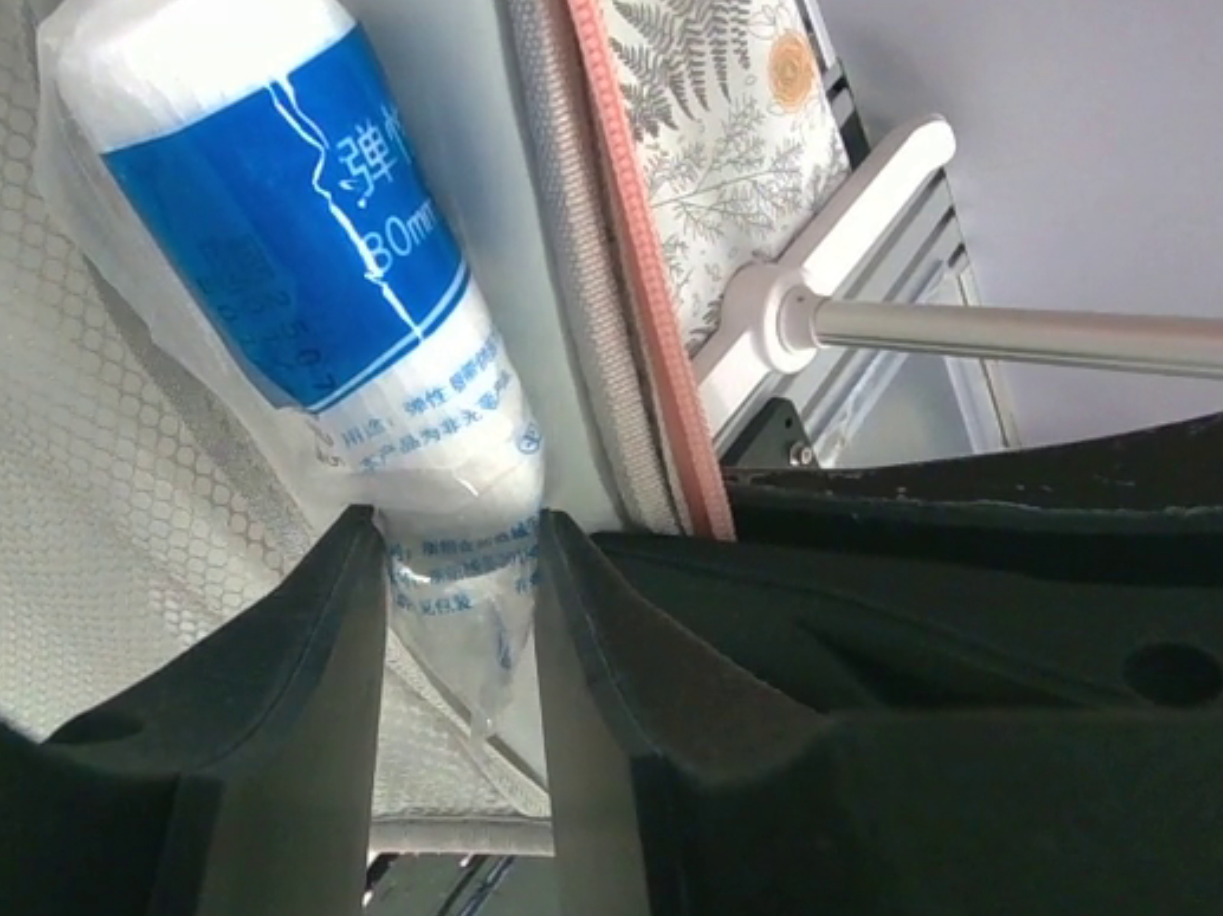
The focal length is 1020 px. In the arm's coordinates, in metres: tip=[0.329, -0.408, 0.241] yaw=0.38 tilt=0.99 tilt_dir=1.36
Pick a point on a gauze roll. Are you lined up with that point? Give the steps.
Gauze roll: pixel (211, 69)
Spot straight below the gripper: (463, 522)
Error right in the picture ~ -0.043 m
Error up in the picture ~ 0.058 m
Picture right, in the arm's axes = (cos(yaw), sin(yaw)) = (cos(0.38), sin(0.38)) = (0.929, 0.371)
Picture up, in the arm's axes = (-sin(yaw), cos(yaw)) = (-0.371, 0.929)
Move = error right * picture right + error up * picture up = -0.043 * (0.929, 0.371) + 0.058 * (-0.371, 0.929) = (-0.061, 0.038) m
Goal = tip + move = (0.329, -0.408) + (-0.061, 0.038) = (0.268, -0.370) m
Distance to move = sqrt((-0.061)**2 + 0.038**2) = 0.072 m
Lined up (within 0.02 m)? 0.072 >= 0.02, so no
